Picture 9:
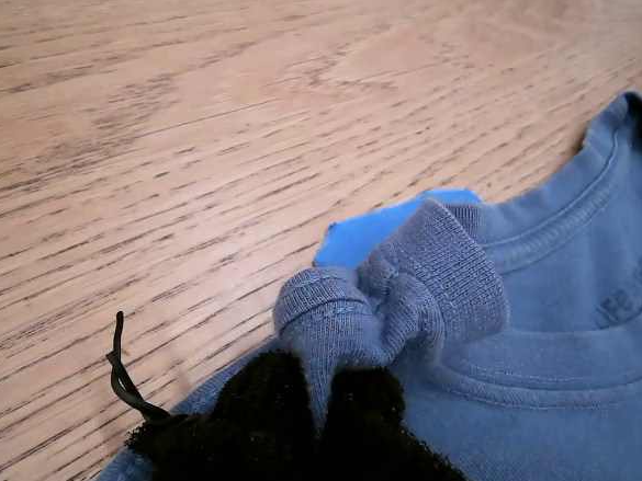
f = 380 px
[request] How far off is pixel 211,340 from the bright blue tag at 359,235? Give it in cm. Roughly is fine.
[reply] roughly 6 centimeters
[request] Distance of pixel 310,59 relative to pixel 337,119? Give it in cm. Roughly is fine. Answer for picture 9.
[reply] roughly 4 centimeters
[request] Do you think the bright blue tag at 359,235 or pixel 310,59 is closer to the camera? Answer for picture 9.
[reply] the bright blue tag at 359,235
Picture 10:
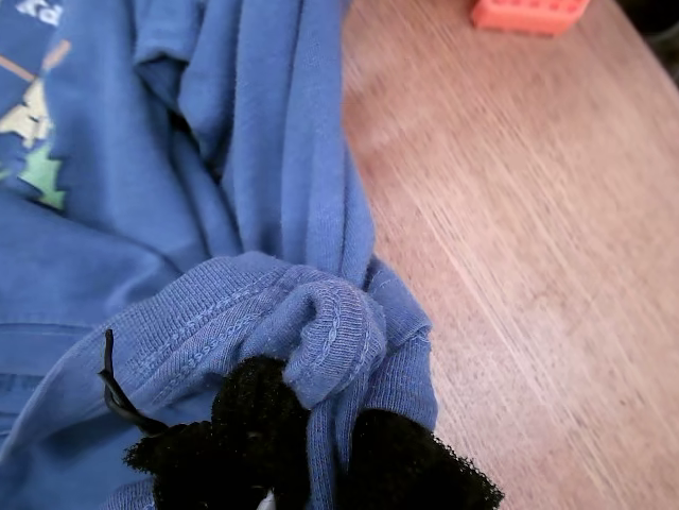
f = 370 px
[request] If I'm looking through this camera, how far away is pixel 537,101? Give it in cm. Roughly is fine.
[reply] roughly 21 centimeters
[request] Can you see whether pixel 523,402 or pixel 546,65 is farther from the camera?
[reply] pixel 546,65
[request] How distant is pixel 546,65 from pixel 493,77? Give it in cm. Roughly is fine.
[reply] roughly 4 centimeters
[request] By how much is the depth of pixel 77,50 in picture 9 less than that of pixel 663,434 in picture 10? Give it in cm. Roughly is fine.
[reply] 5 centimeters
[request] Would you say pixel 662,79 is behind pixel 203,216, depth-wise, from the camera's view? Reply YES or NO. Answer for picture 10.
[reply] YES
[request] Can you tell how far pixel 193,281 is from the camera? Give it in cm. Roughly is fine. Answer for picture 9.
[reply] roughly 11 centimeters
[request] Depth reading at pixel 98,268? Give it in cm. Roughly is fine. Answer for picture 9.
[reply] roughly 10 centimeters
